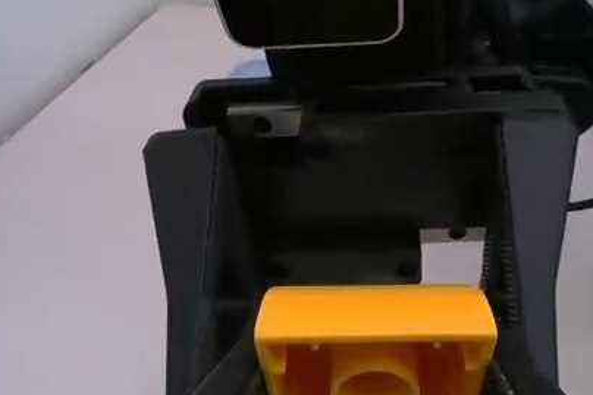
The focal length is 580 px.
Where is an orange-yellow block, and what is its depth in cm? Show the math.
Position in the image: (375, 367)
Edges: (269, 388), (479, 388)
Span in the image = 479 - 269 = 210 px
Real span ~ 2.9 cm
Depth = focal length * real span / span in the image = 580 * 2.9 / 210 = 8.0 cm
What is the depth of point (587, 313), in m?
0.468
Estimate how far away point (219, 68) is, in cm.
76.0
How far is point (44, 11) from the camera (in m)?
0.638
